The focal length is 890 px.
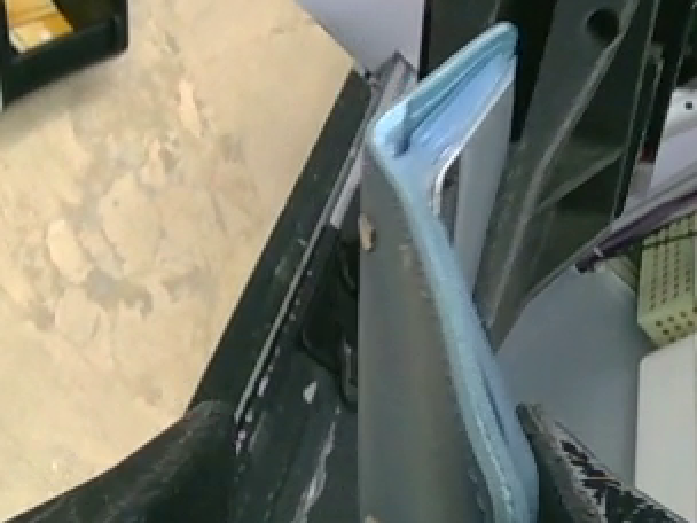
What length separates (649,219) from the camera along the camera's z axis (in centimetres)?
94.6

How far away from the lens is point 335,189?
2.565 feet

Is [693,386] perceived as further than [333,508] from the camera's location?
Yes

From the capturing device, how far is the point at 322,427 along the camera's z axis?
639 mm

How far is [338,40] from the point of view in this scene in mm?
934

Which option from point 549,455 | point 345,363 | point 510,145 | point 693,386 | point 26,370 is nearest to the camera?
point 549,455

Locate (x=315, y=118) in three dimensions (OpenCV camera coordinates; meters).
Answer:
(-0.028, -0.128, 0.805)

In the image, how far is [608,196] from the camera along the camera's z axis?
9.22 inches

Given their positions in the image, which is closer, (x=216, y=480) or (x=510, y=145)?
(x=216, y=480)

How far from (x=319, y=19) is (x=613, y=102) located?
739mm

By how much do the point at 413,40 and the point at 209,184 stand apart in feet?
1.10

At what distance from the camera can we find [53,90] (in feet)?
2.04

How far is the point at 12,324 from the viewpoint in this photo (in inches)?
20.73

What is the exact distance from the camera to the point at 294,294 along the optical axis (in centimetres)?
68.7

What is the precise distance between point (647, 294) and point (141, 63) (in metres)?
0.64

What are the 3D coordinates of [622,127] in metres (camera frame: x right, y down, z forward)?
(0.069, -0.034, 0.220)

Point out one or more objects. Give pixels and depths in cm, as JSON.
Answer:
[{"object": "holder", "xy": [450, 381], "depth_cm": 12.1}]

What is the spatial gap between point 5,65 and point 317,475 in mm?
327
